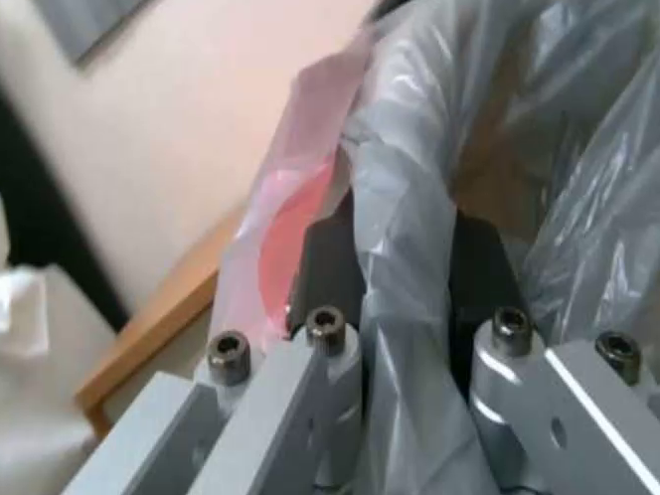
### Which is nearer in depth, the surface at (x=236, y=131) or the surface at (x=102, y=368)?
the surface at (x=102, y=368)

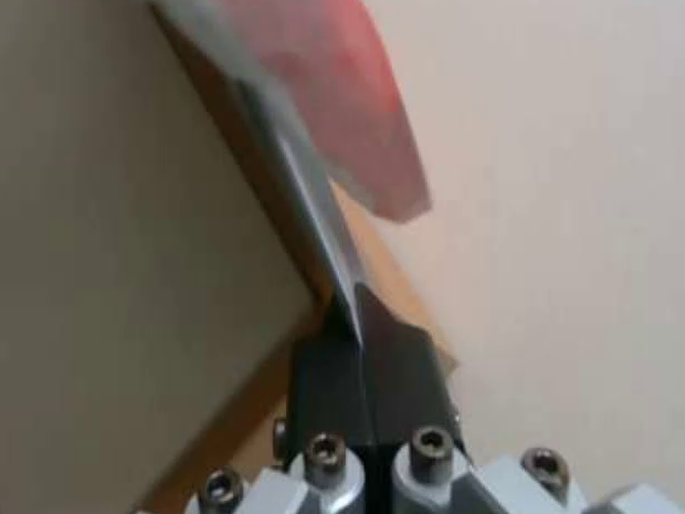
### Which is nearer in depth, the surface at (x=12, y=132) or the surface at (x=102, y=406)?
the surface at (x=102, y=406)

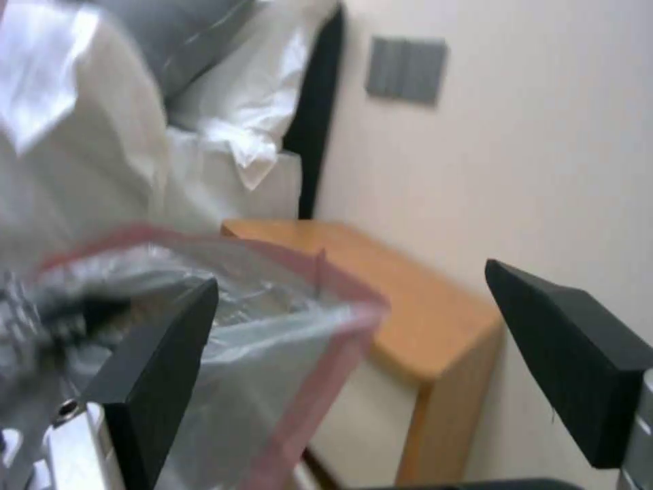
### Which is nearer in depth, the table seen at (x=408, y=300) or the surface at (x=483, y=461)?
the table seen at (x=408, y=300)

